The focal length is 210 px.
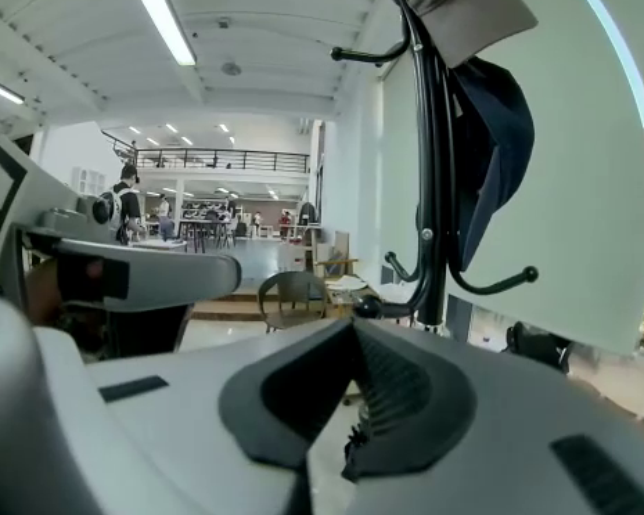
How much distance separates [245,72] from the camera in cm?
191.3

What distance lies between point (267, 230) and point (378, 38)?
3388mm

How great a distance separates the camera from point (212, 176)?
11.646 ft

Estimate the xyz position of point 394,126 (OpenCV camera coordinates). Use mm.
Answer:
(557, -1052, 1403)

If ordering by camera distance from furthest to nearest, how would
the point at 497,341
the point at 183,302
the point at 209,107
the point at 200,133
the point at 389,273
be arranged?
the point at 200,133 > the point at 209,107 > the point at 389,273 > the point at 497,341 > the point at 183,302

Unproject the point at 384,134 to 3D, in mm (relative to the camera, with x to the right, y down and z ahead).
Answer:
(531, -1087, 1593)

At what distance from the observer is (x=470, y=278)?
0.802 metres

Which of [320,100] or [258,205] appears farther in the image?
[258,205]

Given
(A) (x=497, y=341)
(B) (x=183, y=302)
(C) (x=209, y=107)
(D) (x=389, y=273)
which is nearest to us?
(B) (x=183, y=302)

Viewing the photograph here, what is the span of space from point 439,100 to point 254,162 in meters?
3.963

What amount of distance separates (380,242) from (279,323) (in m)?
1.038

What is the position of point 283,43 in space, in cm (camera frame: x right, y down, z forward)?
(-50.5, -208.7, 146.3)

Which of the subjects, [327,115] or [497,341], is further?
[327,115]

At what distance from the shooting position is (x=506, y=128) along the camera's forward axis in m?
0.124

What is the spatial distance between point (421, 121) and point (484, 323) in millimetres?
1108

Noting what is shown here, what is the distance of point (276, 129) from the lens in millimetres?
3361

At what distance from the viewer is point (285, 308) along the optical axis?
1796 millimetres

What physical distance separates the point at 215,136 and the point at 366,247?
11.628 feet

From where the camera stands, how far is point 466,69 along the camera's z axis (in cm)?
13.4

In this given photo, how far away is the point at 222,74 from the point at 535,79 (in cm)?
301.5

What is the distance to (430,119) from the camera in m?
0.182

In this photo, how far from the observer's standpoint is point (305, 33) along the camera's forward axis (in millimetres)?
1327

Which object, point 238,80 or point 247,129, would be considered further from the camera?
point 247,129
